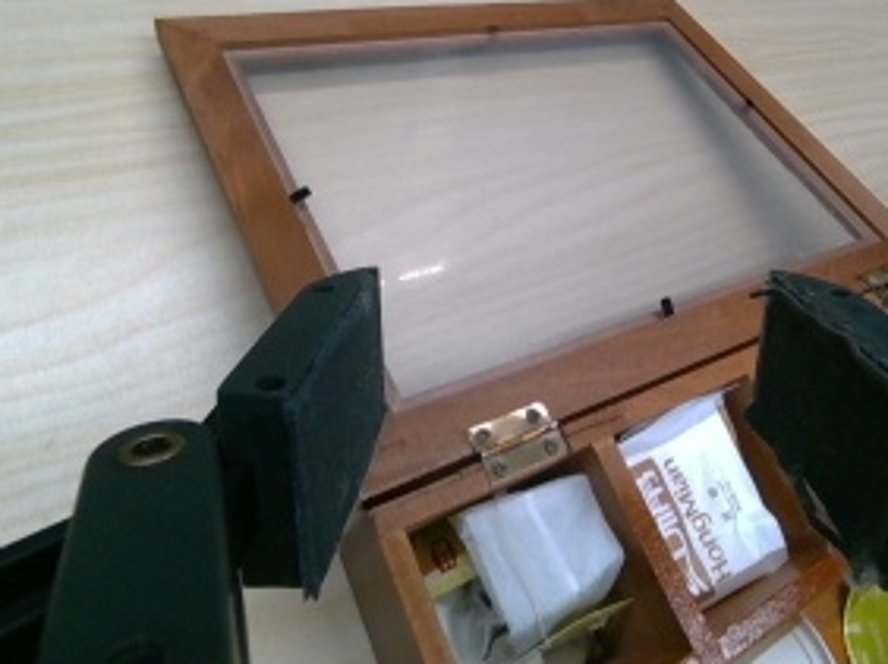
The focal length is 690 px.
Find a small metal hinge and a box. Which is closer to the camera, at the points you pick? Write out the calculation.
Small metal hinge: at (518, 442), depth ≈ 17.8 cm
Box: at (536, 152), depth ≈ 30.1 cm
Compare the depths: 17.8 < 30.1
Answer: small metal hinge
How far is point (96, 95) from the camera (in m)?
0.24
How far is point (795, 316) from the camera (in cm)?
8.9
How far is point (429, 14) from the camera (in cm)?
29.5
